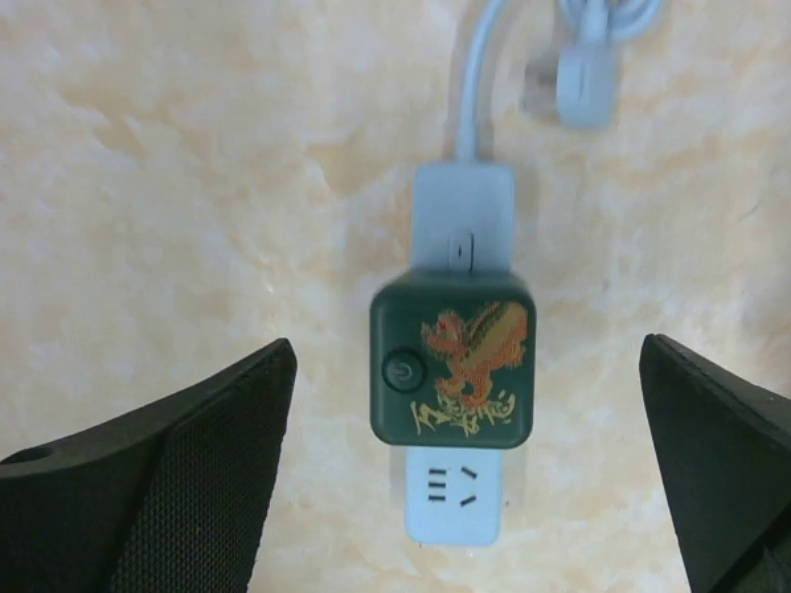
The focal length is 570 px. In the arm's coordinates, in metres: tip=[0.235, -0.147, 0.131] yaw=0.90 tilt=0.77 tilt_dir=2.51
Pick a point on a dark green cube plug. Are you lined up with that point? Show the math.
Dark green cube plug: pixel (451, 347)
Spot straight below the gripper: (475, 322)
Error right in the image ≈ -0.008 m
Error up in the image ≈ -0.009 m
Image right, in the arm's axes = (cos(yaw), sin(yaw)) = (cos(0.90), sin(0.90)) = (0.622, 0.783)
Image up, in the arm's axes = (-sin(yaw), cos(yaw)) = (-0.783, 0.622)
Move = error right × image right + error up × image up = -0.008 × (0.622, 0.783) + (-0.009) × (-0.783, 0.622) = (0.002, -0.012) m
Target = tip + move = (0.235, -0.147) + (0.002, -0.012) = (0.237, -0.159) m
Distance to move = √(0.002² + (-0.012)²) = 0.012 m
Lined up (within 0.02 m)? 0.012 < 0.02, so yes
